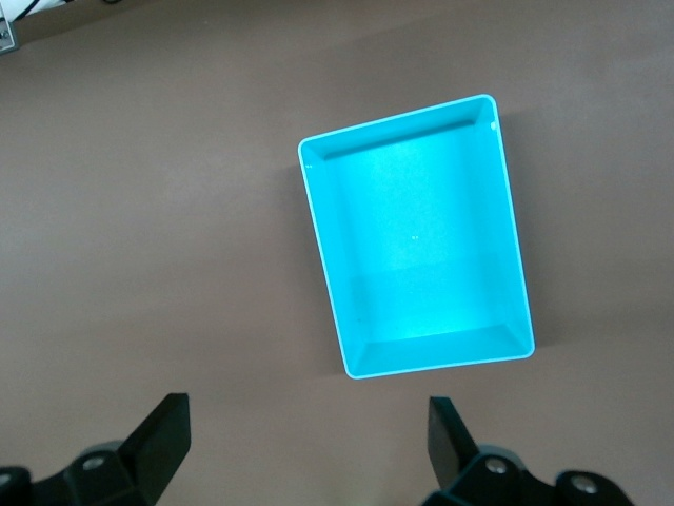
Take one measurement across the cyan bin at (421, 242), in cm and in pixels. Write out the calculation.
Actual span: about 25.1 cm
Edges: (320, 256), (517, 224)
Span in the image = sqrt((517 - 320)^2 + (256 - 224)^2) = 200 px
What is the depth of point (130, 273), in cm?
71.0
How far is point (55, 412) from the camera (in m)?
0.78
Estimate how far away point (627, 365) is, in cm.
58.6
